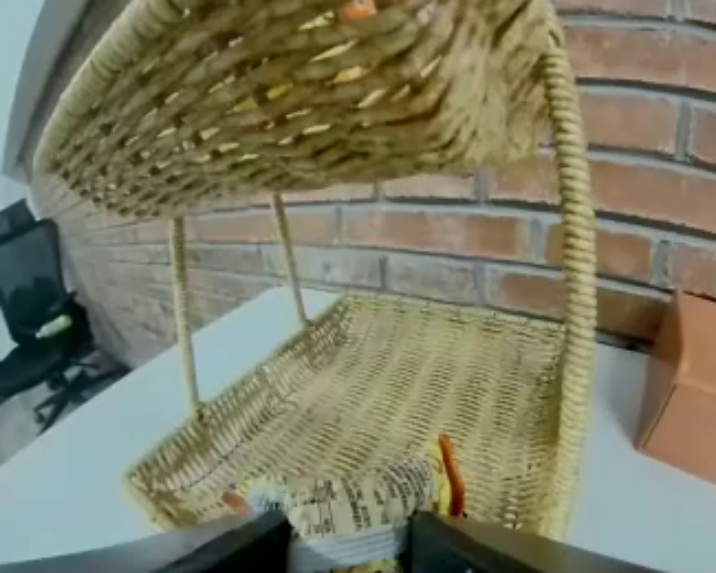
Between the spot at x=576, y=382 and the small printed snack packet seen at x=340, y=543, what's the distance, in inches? 3.2 inches
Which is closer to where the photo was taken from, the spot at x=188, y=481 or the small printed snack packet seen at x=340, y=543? the small printed snack packet seen at x=340, y=543
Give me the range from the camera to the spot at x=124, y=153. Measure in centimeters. 7.8 centimeters
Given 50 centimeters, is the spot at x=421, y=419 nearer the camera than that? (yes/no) yes
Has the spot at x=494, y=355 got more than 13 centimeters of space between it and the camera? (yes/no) yes
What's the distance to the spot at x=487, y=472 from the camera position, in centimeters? 17.0 centimeters
